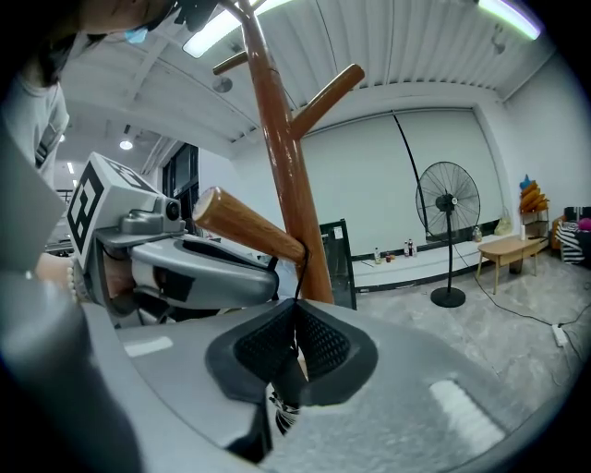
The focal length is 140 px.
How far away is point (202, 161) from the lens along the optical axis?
106.93 inches

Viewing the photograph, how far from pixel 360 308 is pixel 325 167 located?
1.919 meters

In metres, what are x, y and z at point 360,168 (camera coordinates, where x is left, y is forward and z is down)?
(-0.902, 1.747, -0.910)

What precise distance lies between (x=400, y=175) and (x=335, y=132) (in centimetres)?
112.9

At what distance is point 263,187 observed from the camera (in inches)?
86.75

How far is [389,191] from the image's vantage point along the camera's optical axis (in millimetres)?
1642

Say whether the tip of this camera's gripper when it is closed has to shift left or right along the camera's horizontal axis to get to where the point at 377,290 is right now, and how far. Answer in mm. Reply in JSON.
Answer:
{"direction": "right", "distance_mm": 1086}

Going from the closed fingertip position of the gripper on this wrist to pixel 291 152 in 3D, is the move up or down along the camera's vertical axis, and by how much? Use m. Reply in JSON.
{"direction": "up", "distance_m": 0.126}

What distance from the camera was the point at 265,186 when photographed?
219.0cm

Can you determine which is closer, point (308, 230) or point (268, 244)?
point (268, 244)

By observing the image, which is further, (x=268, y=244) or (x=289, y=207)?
(x=289, y=207)

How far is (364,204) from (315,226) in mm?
1936

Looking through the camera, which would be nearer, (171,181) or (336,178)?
(336,178)

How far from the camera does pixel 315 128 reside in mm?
1867

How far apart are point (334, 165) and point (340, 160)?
0.376ft

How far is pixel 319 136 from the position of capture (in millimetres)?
1891

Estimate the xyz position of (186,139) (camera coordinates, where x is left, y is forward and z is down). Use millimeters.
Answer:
(1612, 1506, -1379)

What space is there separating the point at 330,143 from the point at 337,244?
160.5cm

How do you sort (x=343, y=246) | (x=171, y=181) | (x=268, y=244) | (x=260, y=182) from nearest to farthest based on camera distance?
(x=268, y=244)
(x=343, y=246)
(x=260, y=182)
(x=171, y=181)

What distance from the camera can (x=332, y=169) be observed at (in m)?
1.890

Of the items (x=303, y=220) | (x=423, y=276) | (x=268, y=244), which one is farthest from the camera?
(x=423, y=276)

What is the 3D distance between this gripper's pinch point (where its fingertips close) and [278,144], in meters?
0.135

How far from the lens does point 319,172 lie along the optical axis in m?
1.965

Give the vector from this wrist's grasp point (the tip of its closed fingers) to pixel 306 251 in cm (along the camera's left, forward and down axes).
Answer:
(-1.7, 2.4, -3.6)

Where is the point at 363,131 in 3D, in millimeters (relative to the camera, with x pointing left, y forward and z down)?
(-982, 1653, -1488)

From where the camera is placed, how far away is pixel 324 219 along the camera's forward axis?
2.010 metres

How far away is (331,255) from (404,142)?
1929 millimetres
